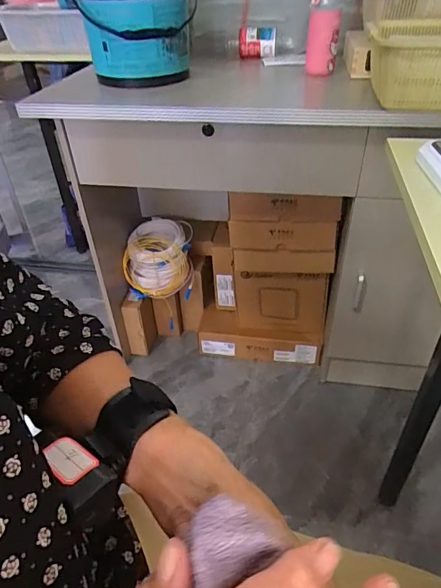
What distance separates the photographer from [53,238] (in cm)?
192.7

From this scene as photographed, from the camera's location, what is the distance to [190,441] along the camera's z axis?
263 mm

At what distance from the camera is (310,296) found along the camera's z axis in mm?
1141

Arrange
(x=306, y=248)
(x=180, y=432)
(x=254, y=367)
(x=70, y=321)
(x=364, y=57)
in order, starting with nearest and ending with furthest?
1. (x=180, y=432)
2. (x=70, y=321)
3. (x=364, y=57)
4. (x=306, y=248)
5. (x=254, y=367)

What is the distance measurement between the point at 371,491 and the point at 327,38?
3.259 ft

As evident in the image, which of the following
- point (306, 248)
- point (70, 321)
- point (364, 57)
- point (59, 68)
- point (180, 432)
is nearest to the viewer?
point (180, 432)

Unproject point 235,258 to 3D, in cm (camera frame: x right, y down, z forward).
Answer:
(4.0, -9.1, 107.7)

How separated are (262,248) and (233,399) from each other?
0.432 meters

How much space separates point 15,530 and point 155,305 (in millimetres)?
1034

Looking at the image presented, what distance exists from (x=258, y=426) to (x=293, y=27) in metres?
1.033

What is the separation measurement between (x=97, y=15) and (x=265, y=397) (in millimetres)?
983

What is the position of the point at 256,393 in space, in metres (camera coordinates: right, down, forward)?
(0.102, 0.279, 1.164)

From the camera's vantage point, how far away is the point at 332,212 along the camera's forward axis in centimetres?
91.2

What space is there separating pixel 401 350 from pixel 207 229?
2.124ft

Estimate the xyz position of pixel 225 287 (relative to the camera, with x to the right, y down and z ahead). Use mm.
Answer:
(15, -18, 1263)

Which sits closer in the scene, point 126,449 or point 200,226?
point 126,449

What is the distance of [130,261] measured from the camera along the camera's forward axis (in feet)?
3.795

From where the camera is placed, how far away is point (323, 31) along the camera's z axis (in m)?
0.857

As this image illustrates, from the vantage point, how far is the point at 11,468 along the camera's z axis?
7.79 inches

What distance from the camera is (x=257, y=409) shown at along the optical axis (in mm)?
1118

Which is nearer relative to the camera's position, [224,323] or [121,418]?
[121,418]

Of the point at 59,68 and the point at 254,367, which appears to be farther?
the point at 59,68

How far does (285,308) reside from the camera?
1.185 meters
